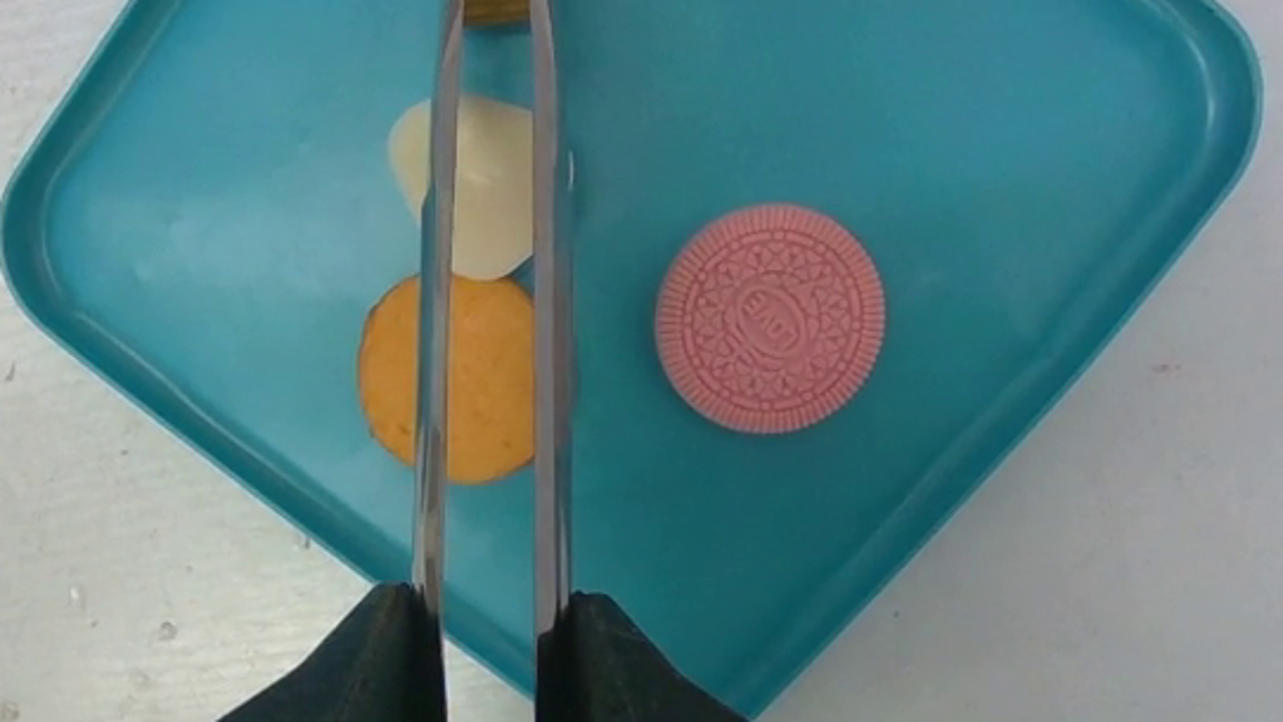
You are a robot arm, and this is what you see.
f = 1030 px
What would you say the width of the pink round at (770, 308) is?
4.4 cm, roughly.
